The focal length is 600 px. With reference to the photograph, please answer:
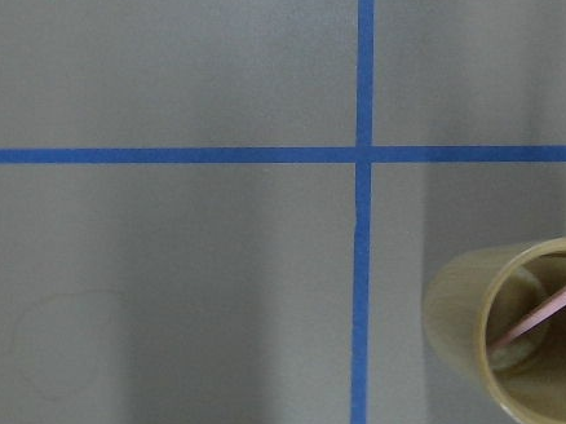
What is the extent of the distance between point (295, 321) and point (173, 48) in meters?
0.195

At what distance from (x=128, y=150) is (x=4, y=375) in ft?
0.564

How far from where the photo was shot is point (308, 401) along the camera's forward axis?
37.5 cm

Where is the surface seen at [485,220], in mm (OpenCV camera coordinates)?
(125, 5, 376)

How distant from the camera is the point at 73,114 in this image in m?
0.398

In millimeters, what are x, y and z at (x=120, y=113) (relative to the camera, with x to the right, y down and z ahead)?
(-107, -65, 396)

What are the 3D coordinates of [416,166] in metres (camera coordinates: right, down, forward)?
(0.084, -0.029, 0.381)

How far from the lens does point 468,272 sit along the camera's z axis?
0.981ft

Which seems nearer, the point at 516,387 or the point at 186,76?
the point at 516,387

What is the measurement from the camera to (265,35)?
39.3 centimetres

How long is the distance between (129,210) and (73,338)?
93mm

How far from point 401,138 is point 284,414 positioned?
190 millimetres

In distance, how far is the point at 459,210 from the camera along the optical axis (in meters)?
0.377

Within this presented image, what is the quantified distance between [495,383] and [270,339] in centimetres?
16.6

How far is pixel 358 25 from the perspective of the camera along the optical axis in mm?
389

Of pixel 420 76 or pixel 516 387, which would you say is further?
pixel 420 76

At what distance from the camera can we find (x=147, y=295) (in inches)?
15.22

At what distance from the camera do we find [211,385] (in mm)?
380

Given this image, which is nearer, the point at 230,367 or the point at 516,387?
the point at 516,387

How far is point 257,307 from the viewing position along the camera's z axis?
1.252 ft

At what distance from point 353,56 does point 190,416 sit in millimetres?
254
